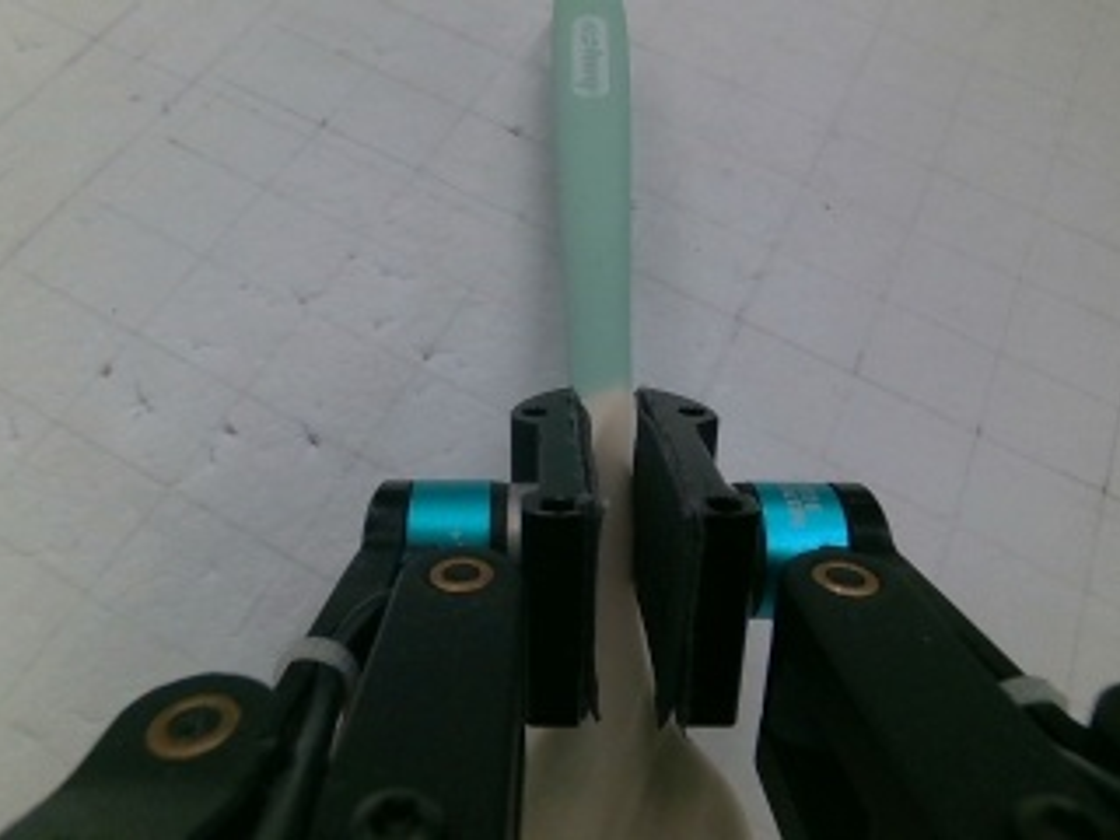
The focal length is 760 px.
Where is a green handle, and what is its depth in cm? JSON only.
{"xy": [589, 43], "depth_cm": 15.2}
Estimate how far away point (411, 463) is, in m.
0.130
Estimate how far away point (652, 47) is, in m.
0.177
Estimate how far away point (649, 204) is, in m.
0.157
